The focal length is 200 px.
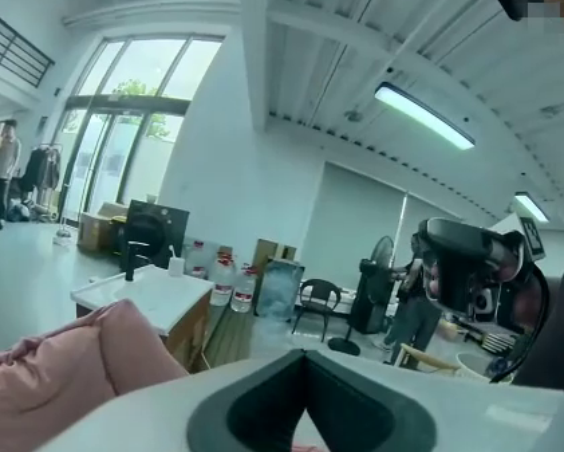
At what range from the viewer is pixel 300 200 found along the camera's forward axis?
120.42 inches

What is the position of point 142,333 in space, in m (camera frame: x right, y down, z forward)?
(-0.377, 0.270, 0.437)

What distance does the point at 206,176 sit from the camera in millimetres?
3002

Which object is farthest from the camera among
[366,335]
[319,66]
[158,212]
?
[366,335]

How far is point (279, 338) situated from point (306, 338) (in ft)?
1.13

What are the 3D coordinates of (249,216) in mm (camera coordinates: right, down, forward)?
(-480, -143, 3011)

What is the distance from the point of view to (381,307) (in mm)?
2488

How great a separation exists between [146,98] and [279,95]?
8.720 feet

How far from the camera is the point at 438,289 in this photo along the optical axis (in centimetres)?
18.4

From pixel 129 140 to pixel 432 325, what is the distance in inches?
205.04

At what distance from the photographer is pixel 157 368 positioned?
407mm

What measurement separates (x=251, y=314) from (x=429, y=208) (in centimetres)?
353.0

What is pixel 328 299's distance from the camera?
2.52 m

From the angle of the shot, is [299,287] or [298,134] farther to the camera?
[298,134]

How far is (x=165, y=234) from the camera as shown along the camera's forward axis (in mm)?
2103

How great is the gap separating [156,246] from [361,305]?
2.70 metres

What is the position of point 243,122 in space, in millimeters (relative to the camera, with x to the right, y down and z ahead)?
(-621, -1618, 3026)

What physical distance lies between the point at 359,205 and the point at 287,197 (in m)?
1.18

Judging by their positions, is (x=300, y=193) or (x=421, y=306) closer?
(x=421, y=306)

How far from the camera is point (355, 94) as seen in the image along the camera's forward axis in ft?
6.57

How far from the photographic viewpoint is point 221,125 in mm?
3014

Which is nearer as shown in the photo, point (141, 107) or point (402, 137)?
point (402, 137)

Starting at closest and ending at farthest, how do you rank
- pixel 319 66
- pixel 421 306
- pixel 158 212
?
1. pixel 421 306
2. pixel 319 66
3. pixel 158 212
